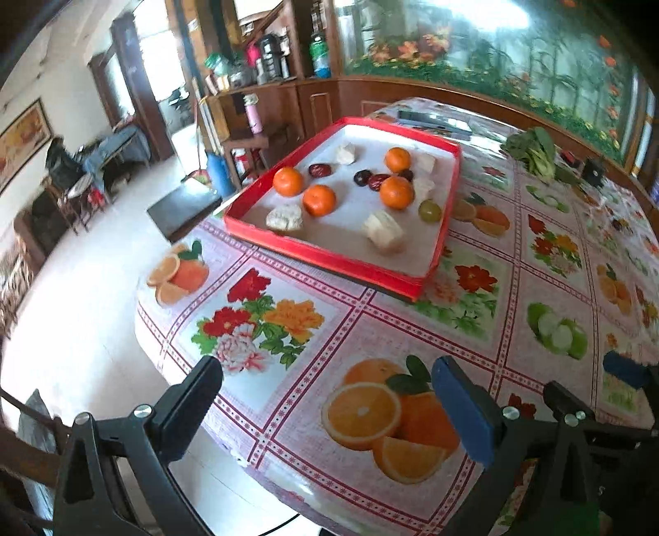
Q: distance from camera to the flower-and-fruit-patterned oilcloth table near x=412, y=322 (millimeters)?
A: 182 millimeters
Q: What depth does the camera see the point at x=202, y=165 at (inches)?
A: 76.9 inches
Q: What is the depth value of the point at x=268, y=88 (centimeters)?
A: 115.2 centimeters
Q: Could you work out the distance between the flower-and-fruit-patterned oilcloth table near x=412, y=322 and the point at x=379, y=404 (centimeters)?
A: 6.8 centimeters
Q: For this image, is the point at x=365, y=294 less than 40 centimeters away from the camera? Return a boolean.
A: true
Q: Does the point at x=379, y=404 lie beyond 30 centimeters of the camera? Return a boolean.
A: false
